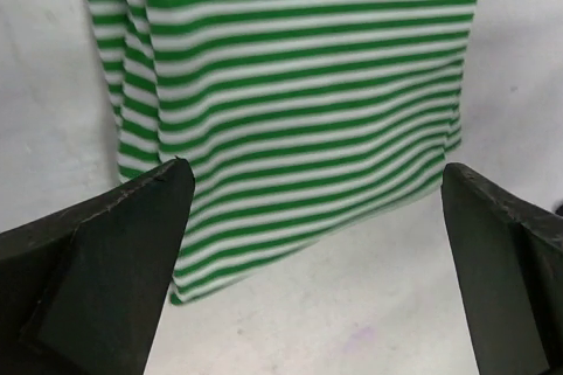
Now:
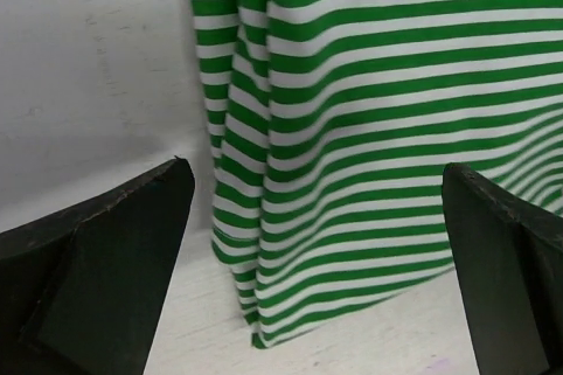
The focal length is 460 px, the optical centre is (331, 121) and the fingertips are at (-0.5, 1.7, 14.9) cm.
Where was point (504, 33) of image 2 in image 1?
[356, 13]
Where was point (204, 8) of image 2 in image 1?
out of view
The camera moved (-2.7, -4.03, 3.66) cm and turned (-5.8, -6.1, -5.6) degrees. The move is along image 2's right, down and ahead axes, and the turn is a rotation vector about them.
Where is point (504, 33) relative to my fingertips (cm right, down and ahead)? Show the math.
In image 1: (356, 13)
Lens distortion: small
With the camera's turn undone = (356, 13) rotated by (5.8, 6.1, 5.6) degrees = (420, -34)
Parallax in x = 420 - 504 = -84 px
Pixels from centre = 420 - 331 = 89 px
Depth = (focal length * move right - pixels from centre * move ahead) / parallax = (460 * (-2.7) - 89 * 3.66) / (-84) = (-1242 - 325.74) / (-84) = -1567.74 / (-84) = 18.7 cm
Right of the camera = (x - centre x) * depth / focal length = (504 - 331) * 18.7 / 460 = 7.0 cm
Down from the camera = (y - centre y) * depth / focal length = (33 - 121) * 18.7 / 460 = -3.6 cm
Offset = (right, down, depth) - fingertips = (7.0, -3.6, 18.7) - (-0.5, 1.7, 14.9) = (7.5, -5.3, 3.8) cm
Would the fingertips close on that exact spot? no
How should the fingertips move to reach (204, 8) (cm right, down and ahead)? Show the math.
In image 1: out of view, so can't triangulate
Depth: about 14.4 cm
Right of the camera = (x - centre x) * depth / focal length = (204 - 331) * 14.4 / 460 = -4.0 cm
Down from the camera = (y - centre y) * depth / focal length = (8 - 121) * 14.4 / 460 = -3.5 cm
Offset = (right, down, depth) - fingertips = (-4.0, -3.5, 14.4) - (-0.5, 1.7, 14.9) = (-3.5, -5.2, -0.5) cm
Would the fingertips close on that exact spot? no
